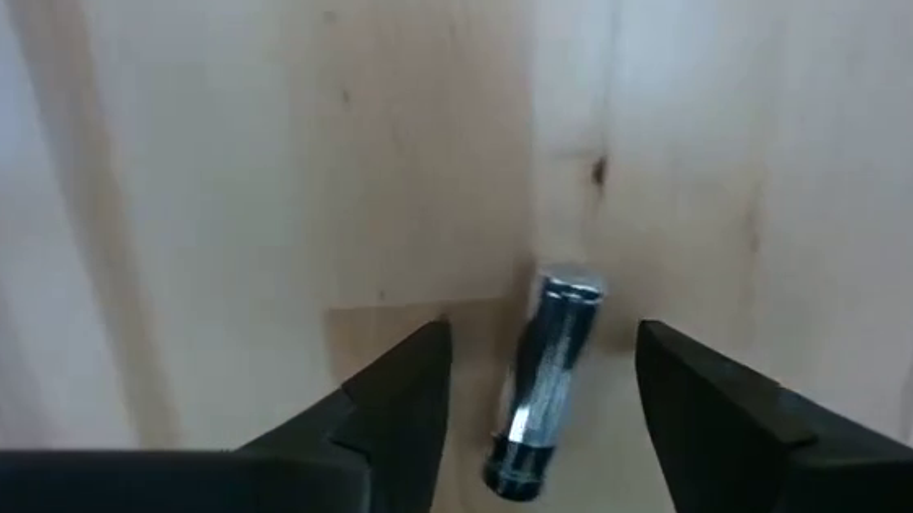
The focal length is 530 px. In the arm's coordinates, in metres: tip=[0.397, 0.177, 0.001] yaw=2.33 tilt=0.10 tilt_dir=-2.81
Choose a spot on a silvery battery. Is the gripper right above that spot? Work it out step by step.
Silvery battery: pixel (542, 386)
Where the gripper would land: (542, 345)
Gap right in the image ≈ -0.001 m
Gap up in the image ≈ -0.003 m
Image right, in the arm's axes = (cos(yaw), sin(yaw)) = (cos(2.33), sin(2.33)) = (-0.688, 0.725)
Image up, in the arm's axes = (-sin(yaw), cos(yaw)) = (-0.725, -0.688)
Move = gap right × image right + gap up × image up = -0.001 × (-0.688, 0.725) + (-0.003) × (-0.725, -0.688) = (0.003, 0.001) m
Goal = tip + move = (0.397, 0.177) + (0.003, 0.001) = (0.400, 0.178) m
Length of the move = √(0.003² + 0.001²) = 0.003 m
Lined up (within 0.02 m)? 0.003 < 0.02, so yes
